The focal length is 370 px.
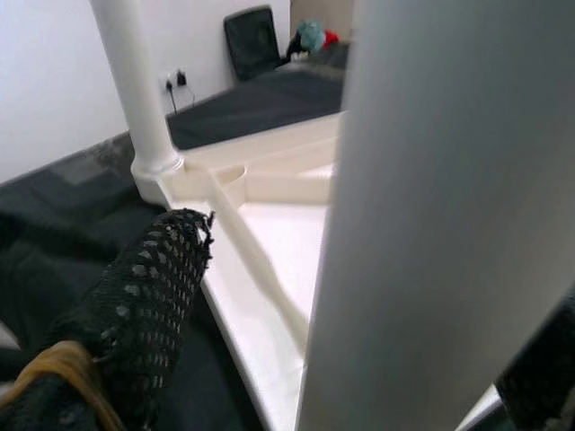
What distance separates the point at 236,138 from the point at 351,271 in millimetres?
461

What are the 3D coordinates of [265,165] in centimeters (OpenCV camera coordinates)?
(-2.3, -4.9, 39.7)

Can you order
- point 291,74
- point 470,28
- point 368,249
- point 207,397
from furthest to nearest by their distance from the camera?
1. point 291,74
2. point 207,397
3. point 368,249
4. point 470,28

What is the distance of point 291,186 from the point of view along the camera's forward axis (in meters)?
0.371

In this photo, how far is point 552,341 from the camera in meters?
0.062

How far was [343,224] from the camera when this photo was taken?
0.059 metres

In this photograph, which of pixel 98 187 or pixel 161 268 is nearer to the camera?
pixel 161 268

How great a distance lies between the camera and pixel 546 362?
6.3cm

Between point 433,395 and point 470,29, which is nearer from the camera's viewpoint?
point 470,29

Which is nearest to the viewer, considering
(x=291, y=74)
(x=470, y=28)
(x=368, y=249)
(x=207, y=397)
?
(x=470, y=28)

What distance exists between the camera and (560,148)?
3.9 cm

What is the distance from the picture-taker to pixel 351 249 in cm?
6.0

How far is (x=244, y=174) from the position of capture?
1.221ft

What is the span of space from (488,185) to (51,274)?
1.194ft

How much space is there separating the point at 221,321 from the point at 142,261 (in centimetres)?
19.8

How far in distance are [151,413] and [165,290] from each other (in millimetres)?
20

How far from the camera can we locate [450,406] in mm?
66

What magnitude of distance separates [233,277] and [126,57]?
0.206 metres

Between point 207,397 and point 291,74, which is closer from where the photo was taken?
point 207,397

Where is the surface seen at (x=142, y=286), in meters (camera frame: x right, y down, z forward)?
(-0.025, 0.013, 0.064)

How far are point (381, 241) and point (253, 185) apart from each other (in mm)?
322

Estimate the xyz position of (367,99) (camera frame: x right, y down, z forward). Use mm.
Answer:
(11, -15, 47)

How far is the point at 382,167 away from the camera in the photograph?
4.9 cm
